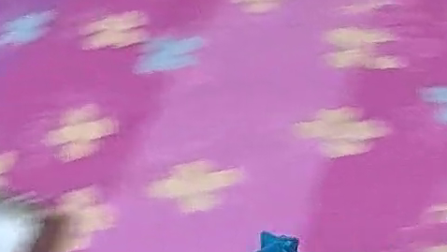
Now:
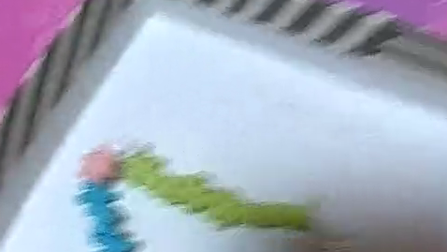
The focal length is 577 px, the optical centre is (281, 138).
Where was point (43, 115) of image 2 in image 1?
out of view
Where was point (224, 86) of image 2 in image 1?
out of view
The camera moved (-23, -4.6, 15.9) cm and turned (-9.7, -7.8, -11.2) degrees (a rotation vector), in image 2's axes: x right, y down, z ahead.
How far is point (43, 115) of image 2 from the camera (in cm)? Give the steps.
In image 1: out of view, so can't triangulate
Depth by eye: about 18.5 cm
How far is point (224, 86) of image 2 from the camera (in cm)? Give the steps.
In image 1: out of view, so can't triangulate
Depth by eye: about 20.6 cm
